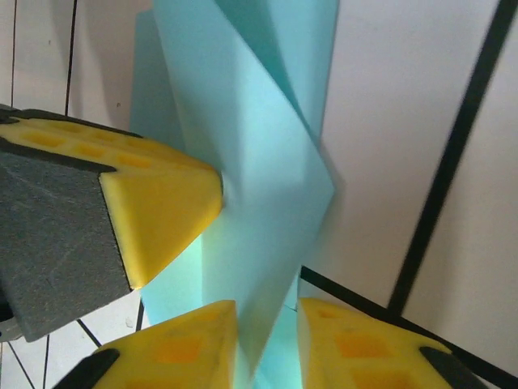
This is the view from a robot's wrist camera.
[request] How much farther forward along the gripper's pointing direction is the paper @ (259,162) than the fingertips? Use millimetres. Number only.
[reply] 25
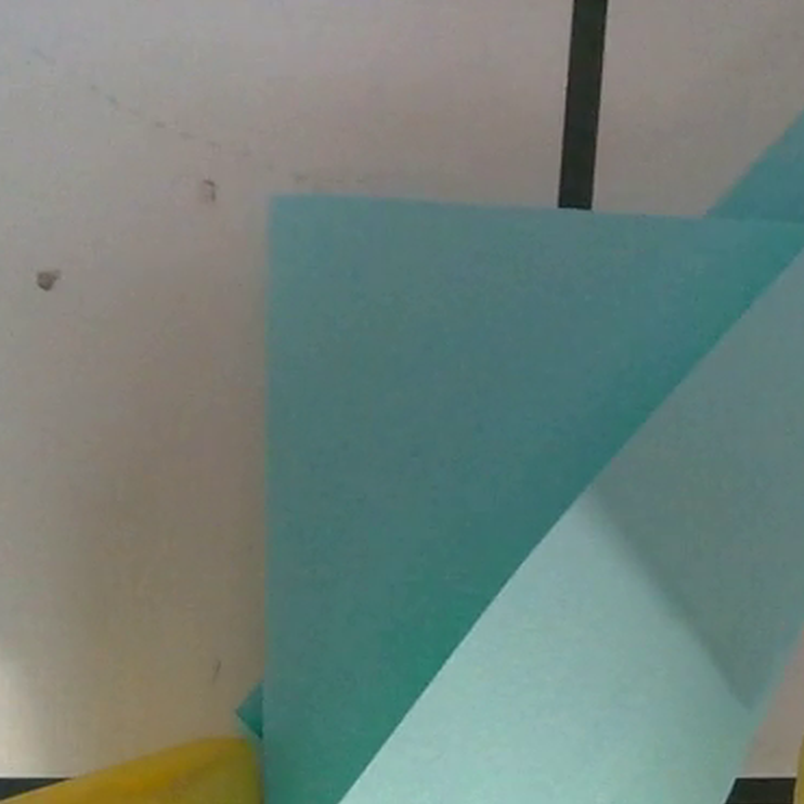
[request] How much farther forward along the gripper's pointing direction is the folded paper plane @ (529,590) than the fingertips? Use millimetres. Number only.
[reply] 11
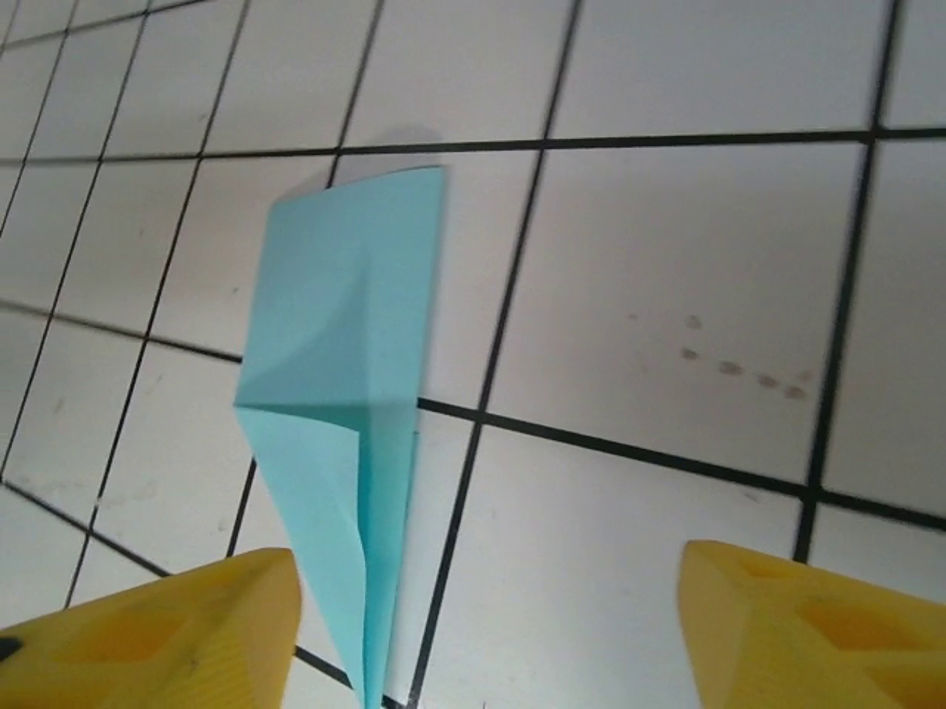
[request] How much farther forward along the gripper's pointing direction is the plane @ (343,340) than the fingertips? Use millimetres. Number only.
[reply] 145
